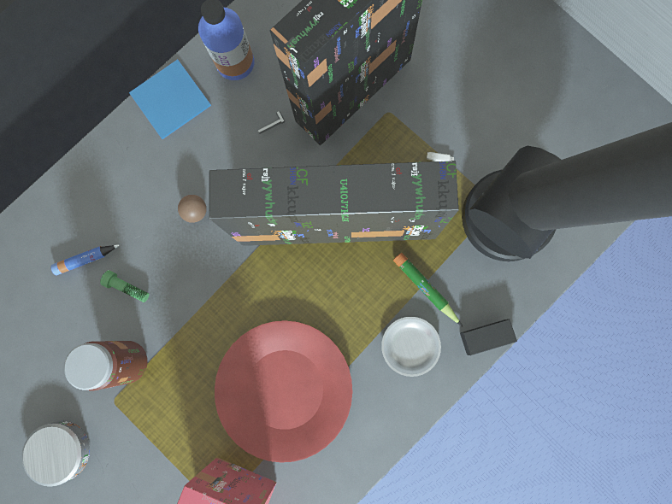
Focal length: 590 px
the jar @ (105, 364) distance from viewpoint: 29.1 in.
the box @ (334, 202) distance from viewpoint: 27.0 in.
the plug @ (439, 157) distance from viewpoint: 35.2 in.
point (183, 20) distance from viewpoint: 45.7 in.
